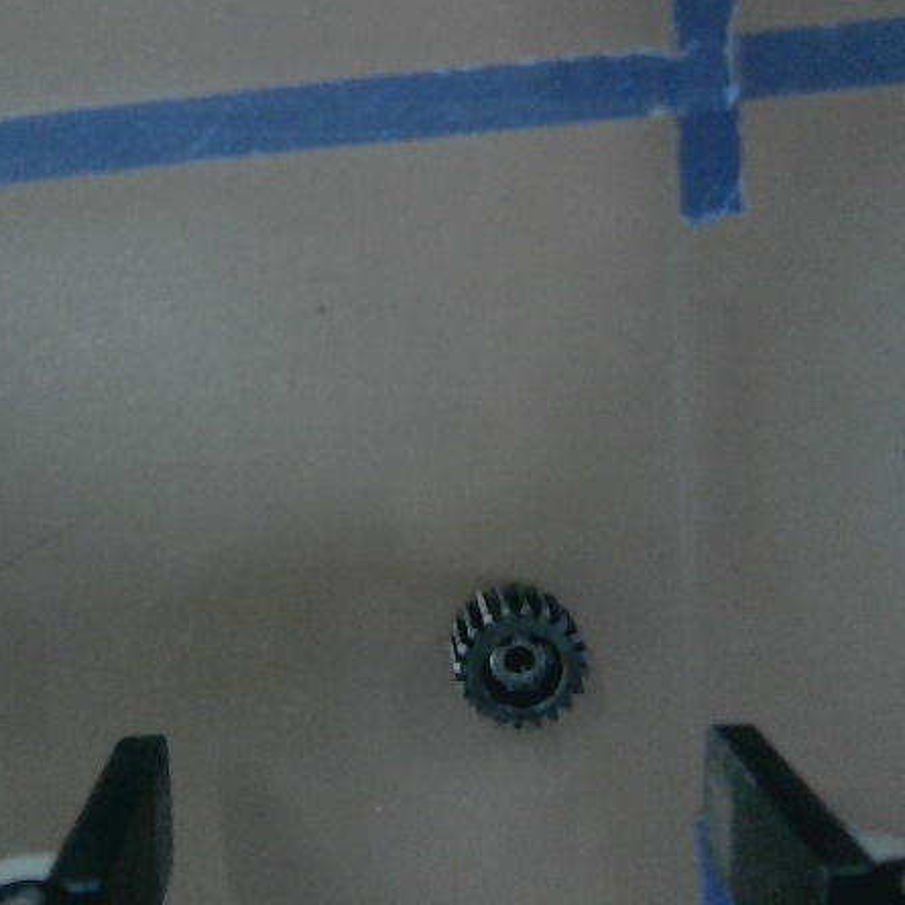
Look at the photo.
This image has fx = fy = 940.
Lining the jaws up with the bearing gear requires a translation of 14mm to the right and 20mm up.
